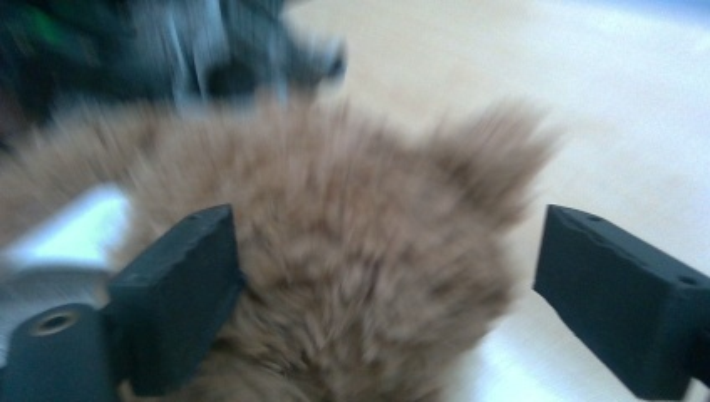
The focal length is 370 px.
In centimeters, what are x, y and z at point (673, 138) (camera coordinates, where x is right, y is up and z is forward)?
(23.7, 4.6, 26.8)

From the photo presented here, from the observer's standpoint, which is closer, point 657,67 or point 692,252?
point 692,252

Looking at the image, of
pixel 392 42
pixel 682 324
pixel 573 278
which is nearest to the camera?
pixel 682 324

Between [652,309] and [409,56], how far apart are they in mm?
397

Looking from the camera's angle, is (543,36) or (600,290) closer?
(600,290)

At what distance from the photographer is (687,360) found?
0.065 metres

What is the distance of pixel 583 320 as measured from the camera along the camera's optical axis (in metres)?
0.082

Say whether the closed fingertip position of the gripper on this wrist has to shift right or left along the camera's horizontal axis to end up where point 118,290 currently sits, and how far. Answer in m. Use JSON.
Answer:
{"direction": "left", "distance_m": 0.048}

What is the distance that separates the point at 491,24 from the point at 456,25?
42mm

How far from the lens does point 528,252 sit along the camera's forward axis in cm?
22.4

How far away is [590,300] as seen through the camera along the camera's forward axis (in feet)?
0.263

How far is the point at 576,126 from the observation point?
0.292 m

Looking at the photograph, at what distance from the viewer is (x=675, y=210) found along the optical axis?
0.741 ft

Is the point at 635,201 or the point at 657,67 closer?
the point at 635,201

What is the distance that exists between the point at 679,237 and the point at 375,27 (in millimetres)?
412

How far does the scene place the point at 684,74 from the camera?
0.318 meters

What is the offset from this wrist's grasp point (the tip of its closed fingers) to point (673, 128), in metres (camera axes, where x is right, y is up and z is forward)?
(0.235, 0.062, 0.163)

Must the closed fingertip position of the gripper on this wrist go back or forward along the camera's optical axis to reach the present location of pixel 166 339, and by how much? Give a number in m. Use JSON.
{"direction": "back", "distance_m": 0.048}

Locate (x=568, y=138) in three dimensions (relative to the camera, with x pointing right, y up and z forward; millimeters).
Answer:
(168, 49, 285)

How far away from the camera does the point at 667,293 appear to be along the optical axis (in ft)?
0.211

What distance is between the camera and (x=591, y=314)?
3.15 inches

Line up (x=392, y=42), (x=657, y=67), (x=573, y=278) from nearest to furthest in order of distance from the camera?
(x=573, y=278), (x=657, y=67), (x=392, y=42)

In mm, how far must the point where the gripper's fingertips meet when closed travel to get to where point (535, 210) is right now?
171

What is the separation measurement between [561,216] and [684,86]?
0.332 metres

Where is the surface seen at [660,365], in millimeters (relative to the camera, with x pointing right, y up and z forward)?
(56, -30, 66)

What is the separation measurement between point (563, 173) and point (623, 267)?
0.701 feet
